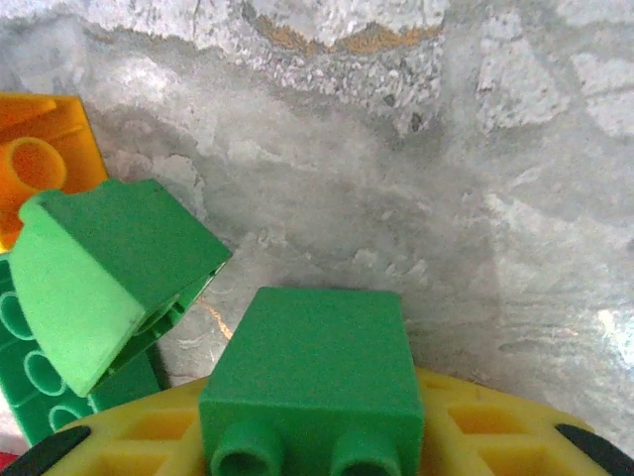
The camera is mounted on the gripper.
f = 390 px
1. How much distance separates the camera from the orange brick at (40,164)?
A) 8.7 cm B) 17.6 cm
A)
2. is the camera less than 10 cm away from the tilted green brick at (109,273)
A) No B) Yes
B)
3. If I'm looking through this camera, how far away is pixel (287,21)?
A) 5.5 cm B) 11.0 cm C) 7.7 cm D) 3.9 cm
C)
